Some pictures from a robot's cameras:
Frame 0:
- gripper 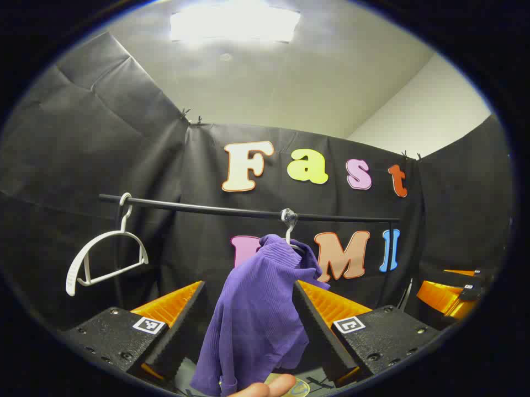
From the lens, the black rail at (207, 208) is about 32.4 cm away.
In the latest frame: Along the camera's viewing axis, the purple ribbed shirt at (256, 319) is 20.3 cm out.
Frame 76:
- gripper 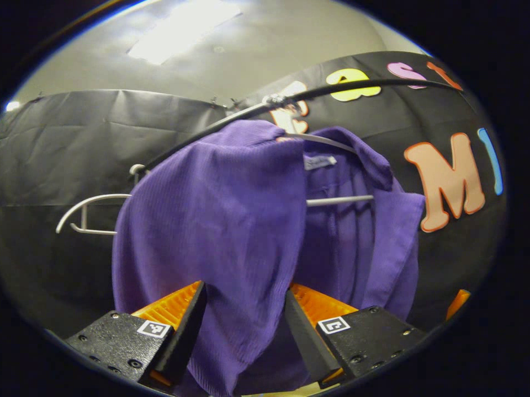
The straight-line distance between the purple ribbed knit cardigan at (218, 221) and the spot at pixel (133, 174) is 33.1 cm.
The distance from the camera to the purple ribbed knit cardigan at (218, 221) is 12.8 cm.
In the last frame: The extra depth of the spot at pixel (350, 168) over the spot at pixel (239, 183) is 8.3 cm.
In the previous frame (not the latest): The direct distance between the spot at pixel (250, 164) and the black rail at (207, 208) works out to 57.3 cm.
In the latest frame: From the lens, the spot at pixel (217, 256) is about 12.6 cm away.
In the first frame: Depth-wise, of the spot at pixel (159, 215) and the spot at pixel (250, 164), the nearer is the spot at pixel (159, 215).
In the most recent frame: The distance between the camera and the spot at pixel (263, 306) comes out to 11.4 cm.
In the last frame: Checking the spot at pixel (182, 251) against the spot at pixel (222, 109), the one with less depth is the spot at pixel (182, 251).
